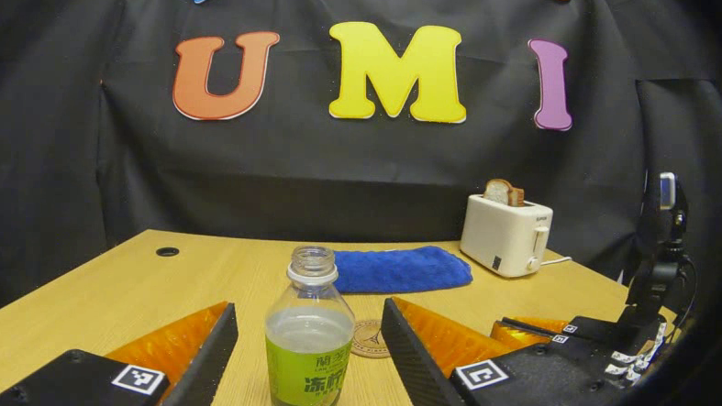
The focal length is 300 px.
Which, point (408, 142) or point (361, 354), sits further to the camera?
point (408, 142)

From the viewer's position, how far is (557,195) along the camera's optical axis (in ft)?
2.355

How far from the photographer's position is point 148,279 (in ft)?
1.277

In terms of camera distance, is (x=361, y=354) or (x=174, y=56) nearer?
(x=361, y=354)

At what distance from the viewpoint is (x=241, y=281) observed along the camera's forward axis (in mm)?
458

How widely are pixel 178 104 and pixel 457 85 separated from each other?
0.699 metres

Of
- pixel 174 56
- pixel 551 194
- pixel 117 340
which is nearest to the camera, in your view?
pixel 117 340

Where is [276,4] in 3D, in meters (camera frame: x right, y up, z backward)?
(-0.193, 0.594, -0.579)

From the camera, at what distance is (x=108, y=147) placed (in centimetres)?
55.8

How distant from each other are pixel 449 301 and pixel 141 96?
0.882 metres

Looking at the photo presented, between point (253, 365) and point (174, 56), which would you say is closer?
point (253, 365)

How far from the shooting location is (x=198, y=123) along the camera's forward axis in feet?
1.987

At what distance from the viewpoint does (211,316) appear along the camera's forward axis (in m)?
0.121

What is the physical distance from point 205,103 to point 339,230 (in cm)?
48.9

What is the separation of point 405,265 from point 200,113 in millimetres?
611

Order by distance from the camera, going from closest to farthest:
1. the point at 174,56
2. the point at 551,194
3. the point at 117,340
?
the point at 117,340, the point at 174,56, the point at 551,194

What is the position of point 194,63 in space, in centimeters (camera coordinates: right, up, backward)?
(-40.9, 40.8, -58.0)

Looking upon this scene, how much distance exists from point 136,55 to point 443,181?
0.916 meters

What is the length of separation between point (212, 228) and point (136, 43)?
659 mm

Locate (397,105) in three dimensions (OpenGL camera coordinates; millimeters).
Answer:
(91, 249, -636)

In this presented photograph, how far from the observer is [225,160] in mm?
624

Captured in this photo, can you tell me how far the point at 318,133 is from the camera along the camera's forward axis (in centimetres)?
63.6

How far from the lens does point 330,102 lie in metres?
0.628
